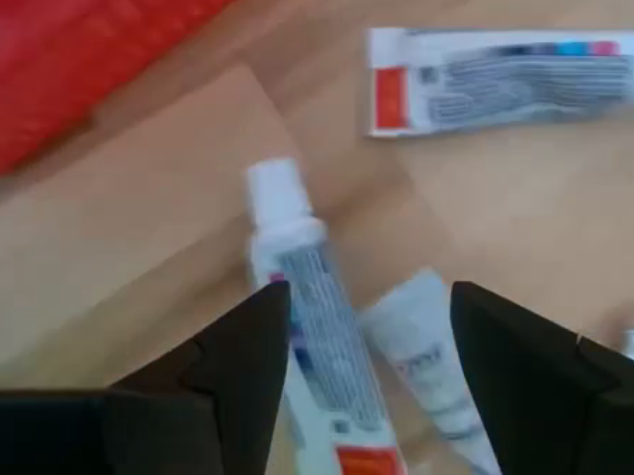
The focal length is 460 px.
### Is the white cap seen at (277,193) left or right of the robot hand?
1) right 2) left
2

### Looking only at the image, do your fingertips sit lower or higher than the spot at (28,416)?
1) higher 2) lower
1

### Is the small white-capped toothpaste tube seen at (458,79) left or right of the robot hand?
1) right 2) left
1

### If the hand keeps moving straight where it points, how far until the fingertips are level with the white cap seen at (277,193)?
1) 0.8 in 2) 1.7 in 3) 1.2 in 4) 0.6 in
3

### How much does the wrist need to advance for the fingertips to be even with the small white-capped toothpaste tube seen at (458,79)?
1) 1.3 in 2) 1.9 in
2

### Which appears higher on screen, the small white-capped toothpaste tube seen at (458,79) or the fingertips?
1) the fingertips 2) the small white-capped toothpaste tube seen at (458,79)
2

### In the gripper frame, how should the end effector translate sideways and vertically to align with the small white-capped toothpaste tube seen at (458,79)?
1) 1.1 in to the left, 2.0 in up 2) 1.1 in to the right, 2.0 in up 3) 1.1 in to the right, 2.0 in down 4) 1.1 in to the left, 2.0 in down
2

